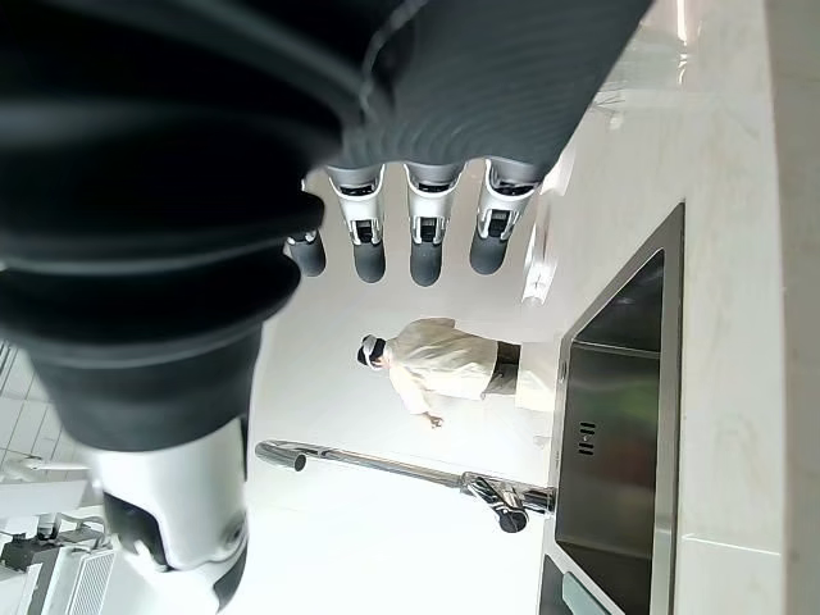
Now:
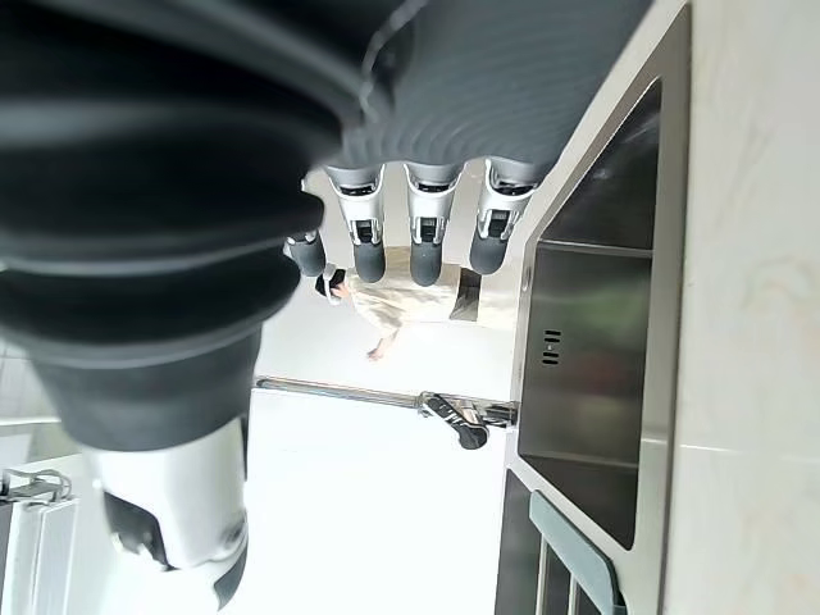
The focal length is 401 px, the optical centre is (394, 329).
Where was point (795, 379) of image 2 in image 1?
[735, 491]
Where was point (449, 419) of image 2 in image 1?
[490, 503]
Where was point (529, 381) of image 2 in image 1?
[566, 468]
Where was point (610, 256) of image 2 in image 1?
[639, 358]
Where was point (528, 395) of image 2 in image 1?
[565, 482]
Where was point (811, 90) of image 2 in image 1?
[742, 297]
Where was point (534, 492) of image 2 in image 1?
[567, 574]
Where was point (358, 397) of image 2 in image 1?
[405, 471]
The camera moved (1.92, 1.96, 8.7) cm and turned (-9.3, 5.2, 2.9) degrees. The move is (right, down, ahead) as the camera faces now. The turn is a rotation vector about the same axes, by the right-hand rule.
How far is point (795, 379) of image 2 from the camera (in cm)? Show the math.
Match in image 1: (735, 491)
Lens distortion: small
With the camera's turn undone = (735, 491) rotated by (9.3, -5.2, -2.9) degrees = (669, 397)
Shift in x = 669 - 795 = -126 px
Pixels from centre = 669 - 394 = 275 px
Depth = (focal length * move right - pixels from centre * move ahead) / shift = (401 * 1.92 - 275 * 8.7) / (-126) = (769.92 - 2392.5) / (-126) = -1622.58 / (-126) = 12.9 cm
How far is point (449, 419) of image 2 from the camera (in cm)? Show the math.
Match in image 1: (490, 503)
Lens distortion: small
With the camera's turn undone = (490, 503) rotated by (9.3, -5.2, -2.9) degrees = (455, 424)
Shift in x = 455 - 449 = 6 px, too small to triangulate
Estimated depth ~ 52.3 cm
